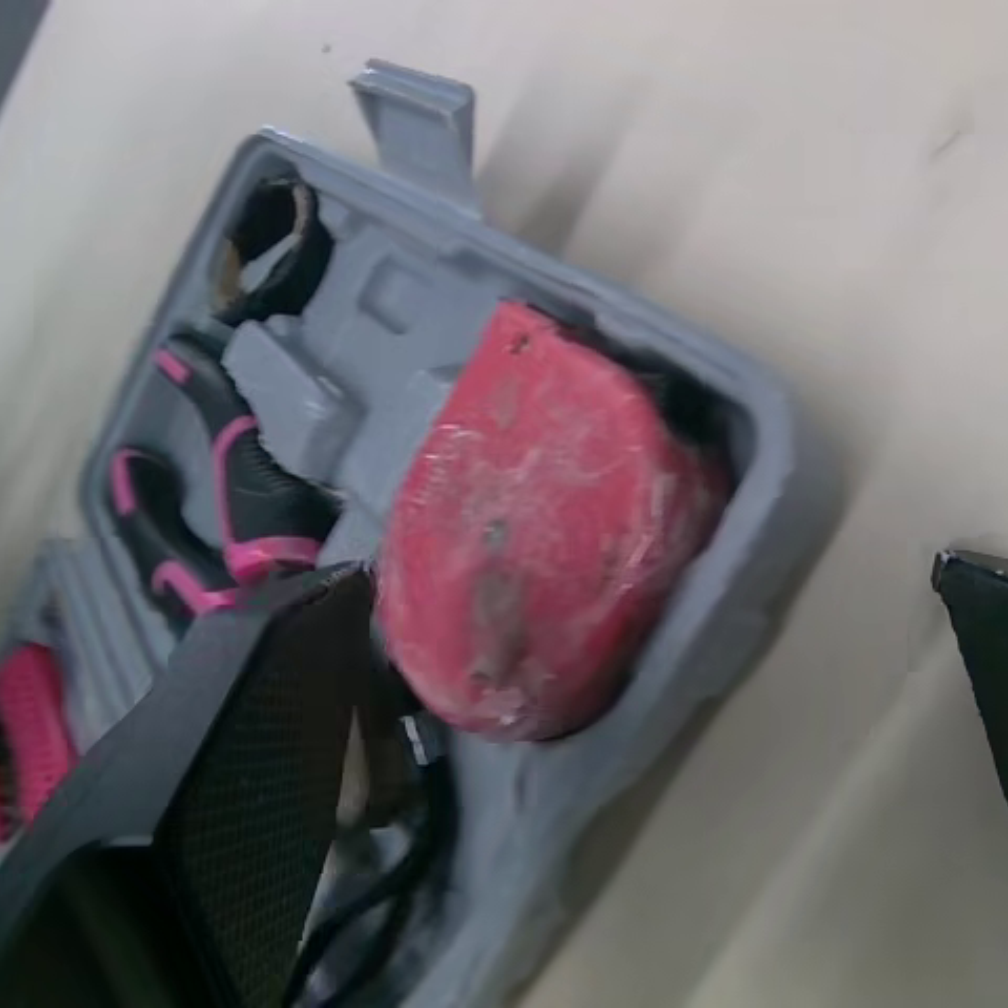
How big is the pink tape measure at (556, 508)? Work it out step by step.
True span ≈ 5.8 cm
Endpoints: (441, 717), (642, 353)
Span in pixels = √((642 − 441)² + (717 − 353)²) = 416 px
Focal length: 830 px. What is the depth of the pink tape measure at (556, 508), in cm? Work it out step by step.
Depth = focal length × true span / span in pixels = 830 × 5.8 / 416 = 11.6 cm
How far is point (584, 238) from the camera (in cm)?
15.1
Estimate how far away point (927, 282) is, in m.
0.105
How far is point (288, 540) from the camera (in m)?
0.165
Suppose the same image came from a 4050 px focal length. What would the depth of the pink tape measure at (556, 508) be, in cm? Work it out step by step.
Depth = focal length × true span / span in pixels = 4050 × 5.8 / 416 = 56.5 cm
